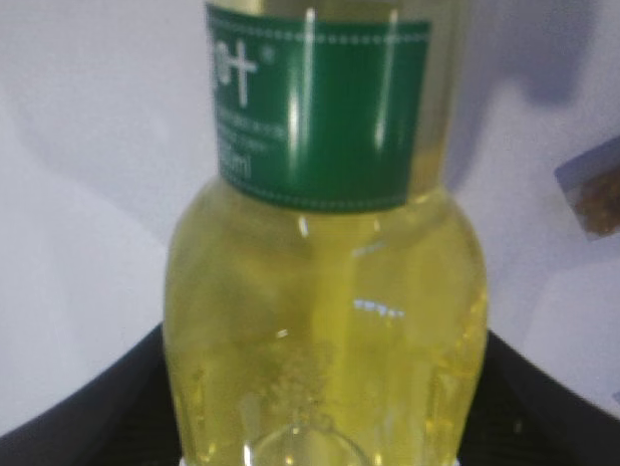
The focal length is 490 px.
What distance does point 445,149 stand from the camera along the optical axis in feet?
0.400

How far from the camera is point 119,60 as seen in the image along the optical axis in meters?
0.115

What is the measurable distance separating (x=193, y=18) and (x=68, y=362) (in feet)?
0.416

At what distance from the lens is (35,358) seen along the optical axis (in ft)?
0.572

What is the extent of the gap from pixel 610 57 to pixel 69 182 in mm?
136

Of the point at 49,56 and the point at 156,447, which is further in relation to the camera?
the point at 49,56

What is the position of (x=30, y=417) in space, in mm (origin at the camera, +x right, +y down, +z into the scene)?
(-107, 70, 193)

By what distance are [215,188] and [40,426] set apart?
2.85 inches

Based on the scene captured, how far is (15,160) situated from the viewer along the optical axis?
0.131 metres

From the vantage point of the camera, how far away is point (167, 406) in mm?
98

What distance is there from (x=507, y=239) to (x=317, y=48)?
2.86 inches

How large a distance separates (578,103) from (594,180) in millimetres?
19

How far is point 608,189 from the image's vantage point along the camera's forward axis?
0.118m

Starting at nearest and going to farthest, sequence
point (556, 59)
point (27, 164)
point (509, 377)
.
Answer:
1. point (509, 377)
2. point (556, 59)
3. point (27, 164)

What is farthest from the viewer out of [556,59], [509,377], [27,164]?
[27,164]

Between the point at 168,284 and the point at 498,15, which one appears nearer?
the point at 498,15

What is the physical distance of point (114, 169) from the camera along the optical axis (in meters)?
0.131

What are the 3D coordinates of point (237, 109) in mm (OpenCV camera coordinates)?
(-17, -29, 117)

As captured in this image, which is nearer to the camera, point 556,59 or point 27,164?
point 556,59

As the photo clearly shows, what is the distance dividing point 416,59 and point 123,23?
0.066 meters

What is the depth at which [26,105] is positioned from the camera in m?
0.123

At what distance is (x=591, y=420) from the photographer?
75 millimetres

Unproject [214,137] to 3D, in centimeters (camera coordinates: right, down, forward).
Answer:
(-2.4, -2.4, 12.4)
